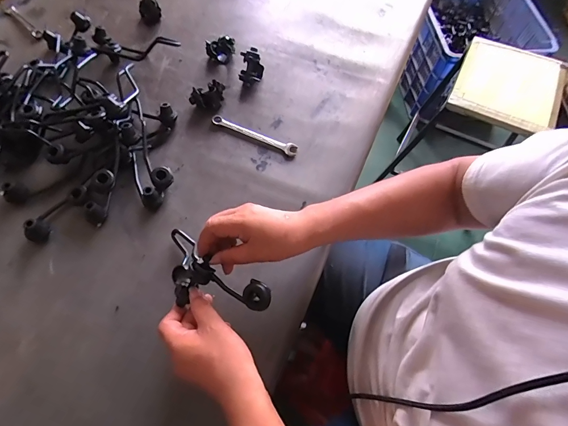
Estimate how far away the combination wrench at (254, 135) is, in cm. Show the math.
Edge pixels: (211, 120), (297, 152)
True span parallel to the image plane ≈ 16.3 cm
Apparent span = √((297 − 211)² + (152 − 120)²) = 92 px
Focal length ≈ 330 px
Depth = focal length × true span ÷ apparent span = 330 × 16.3 ÷ 92 = 58.5 cm
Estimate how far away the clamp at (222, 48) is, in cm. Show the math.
Edge pixels: (205, 49), (235, 49)
True span parallel to the image plane ≈ 5.9 cm
Apparent span = 235 − 205 = 30 px
Depth = focal length × true span ÷ apparent span = 330 × 5.9 ÷ 30 = 64.9 cm
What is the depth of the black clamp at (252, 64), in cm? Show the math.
Edge pixels: (252, 46), (249, 87)
True span parallel to the image plane ≈ 7.7 cm
Apparent span = √((252 − 249)² + (87 − 46)²) = 41 px
Depth = focal length × true span ÷ apparent span = 330 × 7.7 ÷ 41 = 62.0 cm
